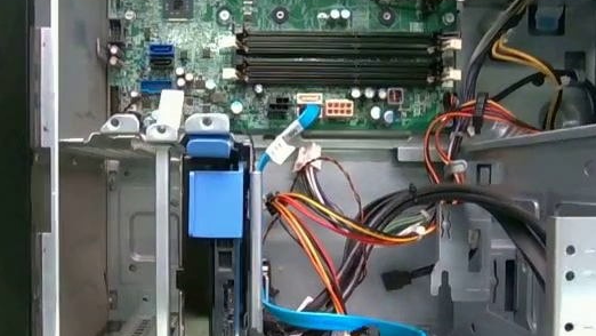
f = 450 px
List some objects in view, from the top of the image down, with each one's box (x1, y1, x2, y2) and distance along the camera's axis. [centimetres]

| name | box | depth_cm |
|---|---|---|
| blue plastic latch | [535, 6, 565, 33] | 32.6 |
| black RAM slot | [237, 31, 440, 45] | 31.2 |
| black RAM slot | [237, 45, 434, 58] | 31.1 |
| black RAM slot | [240, 57, 440, 72] | 30.9 |
| black RAM slot | [247, 74, 432, 88] | 31.2 |
| black cable connector | [472, 93, 489, 135] | 28.0 |
| orange and red wire | [424, 101, 539, 183] | 28.0 |
| blue flat cable | [257, 104, 320, 171] | 27.1 |
| blue plastic latch | [186, 135, 232, 159] | 17.2 |
| blue plastic latch | [188, 168, 244, 239] | 17.8 |
| black cable bundle | [306, 184, 547, 311] | 22.8 |
| black cable connector | [381, 264, 434, 291] | 33.4 |

